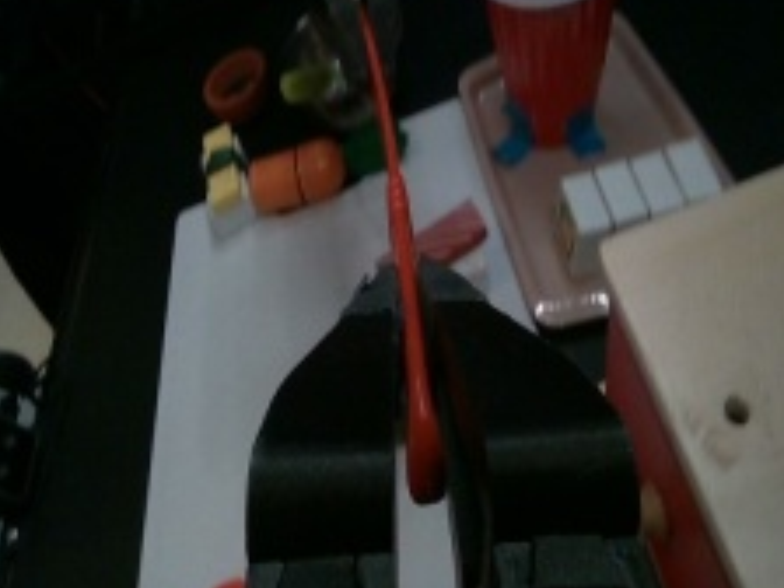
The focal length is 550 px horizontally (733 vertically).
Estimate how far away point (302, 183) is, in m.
0.457
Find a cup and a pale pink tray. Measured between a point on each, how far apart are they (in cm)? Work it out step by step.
Cup: at (551, 47), depth ≈ 37.7 cm
Pale pink tray: at (638, 110), depth ≈ 43.8 cm
Offset across the image ≈ 9.2 cm
Depth offset = 43.8 - 37.7 = 6.1 cm
Total distance = sqrt(offset across the image^2 + depth offset^2) = sqrt(9.2^2 + 6.1^2) = 11.0 cm
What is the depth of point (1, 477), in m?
0.387
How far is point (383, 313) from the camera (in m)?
0.113
